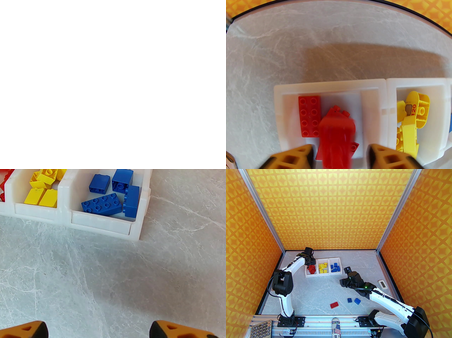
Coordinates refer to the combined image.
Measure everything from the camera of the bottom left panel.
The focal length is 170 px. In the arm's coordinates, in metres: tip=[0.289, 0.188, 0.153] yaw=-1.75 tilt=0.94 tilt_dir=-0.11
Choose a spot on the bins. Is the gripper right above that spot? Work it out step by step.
Bins: pixel (103, 228)
Going straight down, the gripper lands at: (106, 321)
Error right in the picture ≈ -0.001 m
Error up in the picture ≈ 0.132 m
Picture right, in the arm's axes = (cos(yaw), sin(yaw)) = (cos(-1.75), sin(-1.75)) = (-0.178, -0.984)
Picture up, in the arm's axes = (-sin(yaw), cos(yaw)) = (0.984, -0.178)
Move = error right * picture right + error up * picture up = -0.001 * (-0.178, -0.984) + 0.132 * (0.984, -0.178) = (0.130, -0.023) m
Goal = tip + move = (0.289, 0.188) + (0.130, -0.023) = (0.419, 0.165) m
Distance to move = sqrt(0.130^2 + (-0.023)^2) = 0.132 m
Lined up (within 0.02 m)? 0.132 >= 0.02, so no
